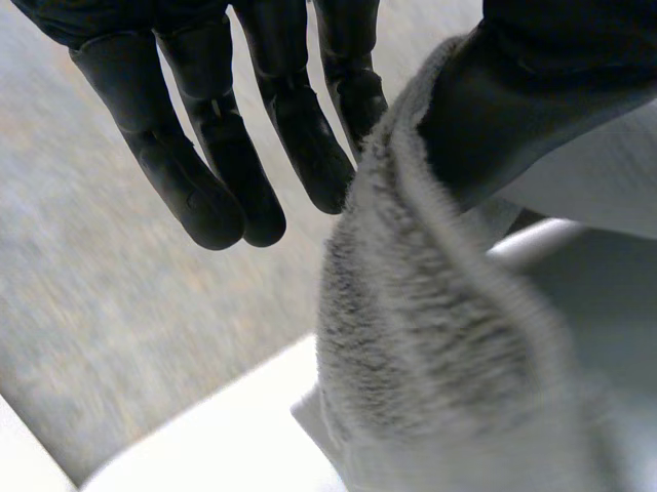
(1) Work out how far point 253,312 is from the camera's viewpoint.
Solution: 54.8 centimeters
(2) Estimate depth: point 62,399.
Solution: 49.7 centimeters
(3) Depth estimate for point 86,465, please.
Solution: 50.9 centimeters
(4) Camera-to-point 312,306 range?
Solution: 56.9 centimeters
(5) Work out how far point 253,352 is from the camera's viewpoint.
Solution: 55.3 centimeters
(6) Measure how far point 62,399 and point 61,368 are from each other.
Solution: 4.0 centimeters
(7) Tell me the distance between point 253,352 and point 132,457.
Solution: 19.0 centimeters
